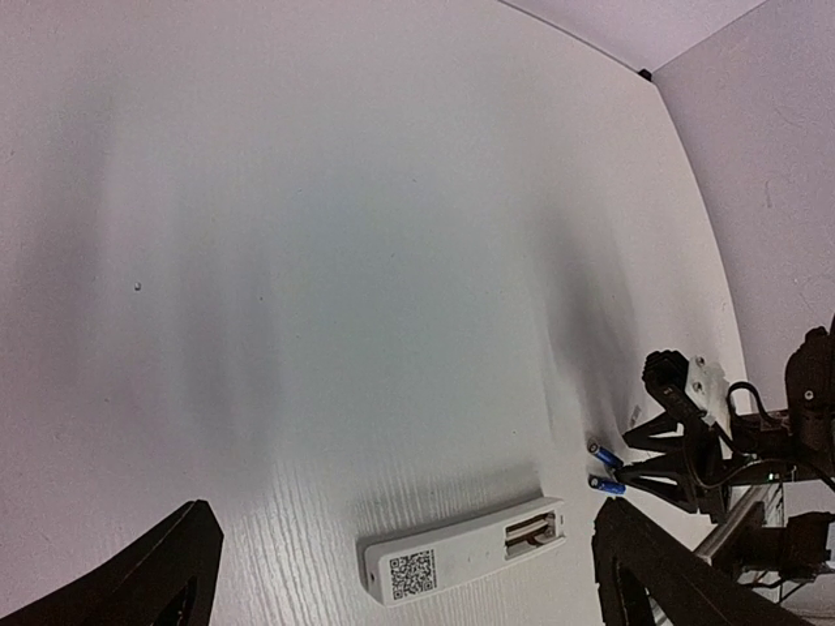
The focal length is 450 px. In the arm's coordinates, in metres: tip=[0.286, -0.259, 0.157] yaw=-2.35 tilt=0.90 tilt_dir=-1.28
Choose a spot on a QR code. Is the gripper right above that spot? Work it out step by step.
QR code: pixel (412, 573)
Where the gripper would land: (258, 479)
Error right in the image ≈ 0.082 m
Error up in the image ≈ -0.055 m
Image right, in the arm's axes = (cos(yaw), sin(yaw)) = (cos(-2.35), sin(-2.35)) = (-0.703, -0.711)
Image up, in the arm's axes = (-sin(yaw), cos(yaw)) = (0.711, -0.703)
Move = error right · image right + error up · image up = 0.082 · (-0.703, -0.711) + (-0.055) · (0.711, -0.703) = (-0.097, -0.020) m
Target = tip + move = (0.286, -0.259) + (-0.097, -0.020) = (0.189, -0.279) m
Length of the move = √((-0.097)² + (-0.020)²) = 0.099 m
Lined up (within 0.02 m)? 0.099 ≥ 0.02, so no
